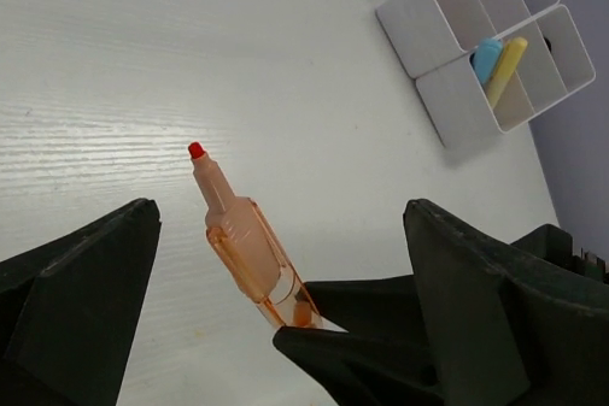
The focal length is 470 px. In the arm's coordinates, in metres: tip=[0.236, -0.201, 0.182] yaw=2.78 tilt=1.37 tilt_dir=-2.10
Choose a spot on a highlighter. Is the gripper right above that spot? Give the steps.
Highlighter: at (240, 246)
Going straight down, the gripper lands at: (105, 280)
Gap right in the picture ~ 0.018 m
Gap up in the picture ~ 0.000 m
Picture right, in the arm's axes = (cos(yaw), sin(yaw)) = (cos(2.78), sin(2.78)) = (-0.935, 0.354)
Picture up, in the arm's axes = (-sin(yaw), cos(yaw)) = (-0.354, -0.935)
Move = gap right * picture right + gap up * picture up = 0.018 * (-0.935, 0.354) + 0.000 * (-0.354, -0.935) = (-0.017, 0.006) m
New position = tip + move = (0.236, -0.201) + (-0.017, 0.006) = (0.219, -0.195) m
Distance to move = sqrt((-0.017)**2 + 0.006**2) = 0.018 m
Lined up (within 0.02 m)? 0.018 < 0.02, so yes
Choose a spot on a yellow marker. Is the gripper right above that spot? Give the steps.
Yellow marker: at (505, 68)
Going straight down, the gripper lands at: (105, 280)
Gap right in the picture ~ 0.329 m
Gap up in the picture ~ 0.230 m
Picture right, in the arm's axes = (cos(yaw), sin(yaw)) = (cos(2.78), sin(2.78)) = (-0.935, 0.354)
Picture up, in the arm's axes = (-sin(yaw), cos(yaw)) = (-0.354, -0.935)
Move = gap right * picture right + gap up * picture up = 0.329 * (-0.935, 0.354) + 0.230 * (-0.354, -0.935) = (-0.389, -0.099) m
New position = tip + move = (0.236, -0.201) + (-0.389, -0.099) = (-0.153, -0.300) m
Distance to move = sqrt((-0.389)**2 + (-0.099)**2) = 0.401 m
Lined up (within 0.02 m)? 0.401 >= 0.02, so no
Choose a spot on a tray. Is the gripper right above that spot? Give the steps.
Tray: at (410, 29)
Going straight down, the gripper lands at: (105, 280)
Gap right in the picture ~ 0.264 m
Gap up in the picture ~ 0.287 m
Picture right, in the arm's axes = (cos(yaw), sin(yaw)) = (cos(2.78), sin(2.78)) = (-0.935, 0.354)
Picture up, in the arm's axes = (-sin(yaw), cos(yaw)) = (-0.354, -0.935)
Move = gap right * picture right + gap up * picture up = 0.264 * (-0.935, 0.354) + 0.287 * (-0.354, -0.935) = (-0.348, -0.175) m
New position = tip + move = (0.236, -0.201) + (-0.348, -0.175) = (-0.112, -0.376) m
Distance to move = sqrt((-0.348)**2 + (-0.175)**2) = 0.390 m
Lined up (within 0.02 m)? 0.390 >= 0.02, so no
